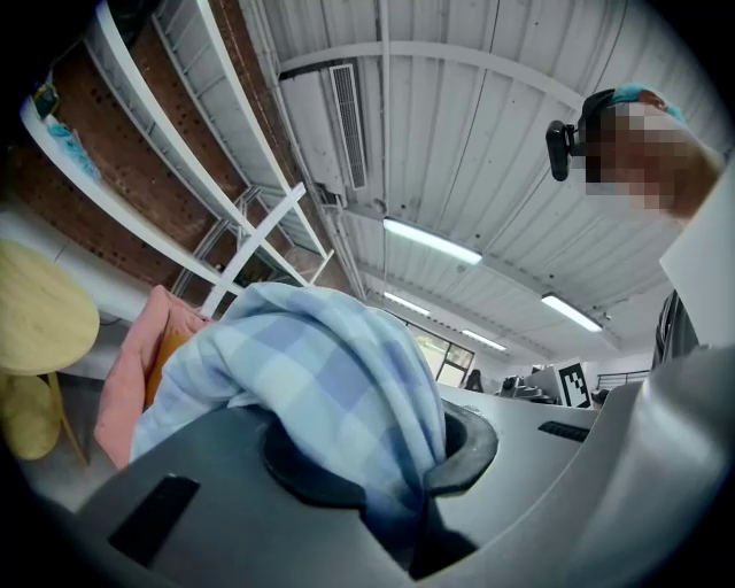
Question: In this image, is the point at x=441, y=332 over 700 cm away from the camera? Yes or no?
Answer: no

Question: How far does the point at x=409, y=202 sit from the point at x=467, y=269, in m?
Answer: 1.418 m

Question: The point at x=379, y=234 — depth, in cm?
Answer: 294.0 cm

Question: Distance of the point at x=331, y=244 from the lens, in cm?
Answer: 327.4 cm

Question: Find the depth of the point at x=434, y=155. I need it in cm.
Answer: 132.9 cm

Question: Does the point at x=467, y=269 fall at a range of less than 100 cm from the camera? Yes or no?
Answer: no

